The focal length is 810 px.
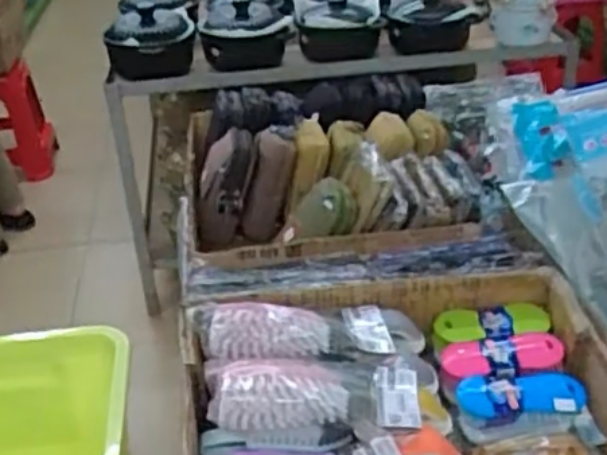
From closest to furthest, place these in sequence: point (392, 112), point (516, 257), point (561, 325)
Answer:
point (561, 325) < point (516, 257) < point (392, 112)

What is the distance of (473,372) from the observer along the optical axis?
39.17 inches

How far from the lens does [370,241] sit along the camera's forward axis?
1143mm

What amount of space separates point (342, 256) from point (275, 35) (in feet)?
3.644

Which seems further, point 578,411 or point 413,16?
point 413,16

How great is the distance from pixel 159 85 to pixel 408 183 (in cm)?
110.7

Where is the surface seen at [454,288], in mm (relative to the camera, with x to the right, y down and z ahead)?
(200, 81, 1070)

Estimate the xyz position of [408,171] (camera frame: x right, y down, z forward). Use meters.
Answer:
(0.159, -0.085, 1.222)

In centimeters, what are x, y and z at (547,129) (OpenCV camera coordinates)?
(36.8, -14.7, 121.6)

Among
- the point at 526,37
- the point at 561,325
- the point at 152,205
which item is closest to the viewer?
the point at 561,325

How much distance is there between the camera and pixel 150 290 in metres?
2.528

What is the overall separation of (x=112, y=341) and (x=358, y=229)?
0.402 m

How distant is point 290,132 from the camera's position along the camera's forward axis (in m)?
1.340

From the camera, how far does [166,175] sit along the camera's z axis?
269.9 cm

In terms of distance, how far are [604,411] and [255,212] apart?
2.081 feet

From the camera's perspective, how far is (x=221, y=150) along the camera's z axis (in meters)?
1.307

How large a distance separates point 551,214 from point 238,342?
479 millimetres

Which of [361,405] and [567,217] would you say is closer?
[361,405]

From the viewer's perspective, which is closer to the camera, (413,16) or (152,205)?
(413,16)

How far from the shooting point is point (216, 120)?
1495mm

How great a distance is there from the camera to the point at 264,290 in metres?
1.101

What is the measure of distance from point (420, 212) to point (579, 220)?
213 mm

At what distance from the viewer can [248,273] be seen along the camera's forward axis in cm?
112.8
